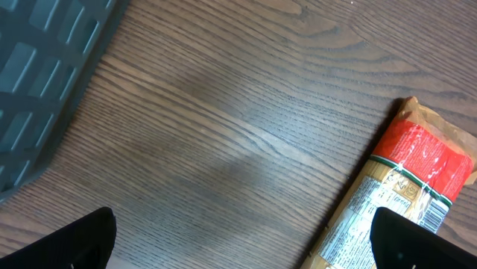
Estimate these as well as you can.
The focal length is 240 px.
**right of the claw: the packet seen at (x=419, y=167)?**
Yes

**Looking at the image, how far left or right of the fingertips is the barcode? (in millimeters)**
right by 166

**Determine the axial distance between the fingertips and the packet. (in millimeters)**
101

**Going 42 millimeters along the direction the fingers point: short of the barcode still?**
Yes

**To have my jaws aim straight at the barcode, which way in my camera view: up or down?**
down

